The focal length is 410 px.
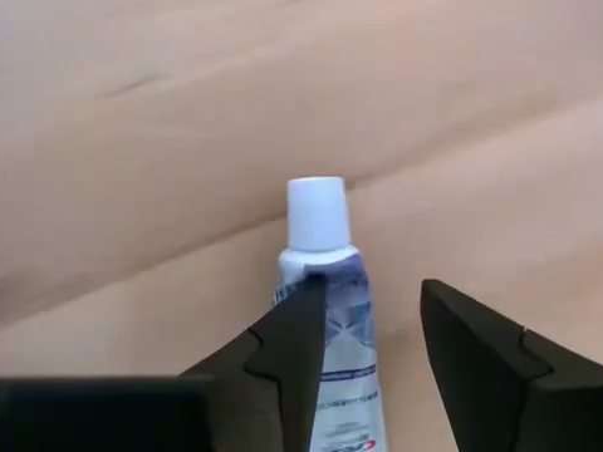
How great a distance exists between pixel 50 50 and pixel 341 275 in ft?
0.335

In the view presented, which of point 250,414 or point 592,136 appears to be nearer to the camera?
point 250,414

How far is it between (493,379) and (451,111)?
8.8 cm

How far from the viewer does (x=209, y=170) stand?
123 mm

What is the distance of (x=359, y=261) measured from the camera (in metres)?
0.114

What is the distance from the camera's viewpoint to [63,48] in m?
0.120

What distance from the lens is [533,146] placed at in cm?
12.6

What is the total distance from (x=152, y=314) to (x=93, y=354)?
2.1 cm

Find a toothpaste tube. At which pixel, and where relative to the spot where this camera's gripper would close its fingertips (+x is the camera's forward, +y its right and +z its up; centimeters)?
[349, 329], offset (0.3, -0.7, -0.8)

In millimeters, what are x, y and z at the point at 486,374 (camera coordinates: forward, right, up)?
(66, 32, -25)

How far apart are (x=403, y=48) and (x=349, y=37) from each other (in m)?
0.017

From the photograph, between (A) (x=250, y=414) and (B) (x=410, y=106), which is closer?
(A) (x=250, y=414)

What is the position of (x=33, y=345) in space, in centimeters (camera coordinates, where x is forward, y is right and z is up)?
(12.6, -7.8, -3.5)

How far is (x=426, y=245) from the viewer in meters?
0.127

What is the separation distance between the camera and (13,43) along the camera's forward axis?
119mm

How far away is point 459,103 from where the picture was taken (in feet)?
0.406

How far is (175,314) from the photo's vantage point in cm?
12.6
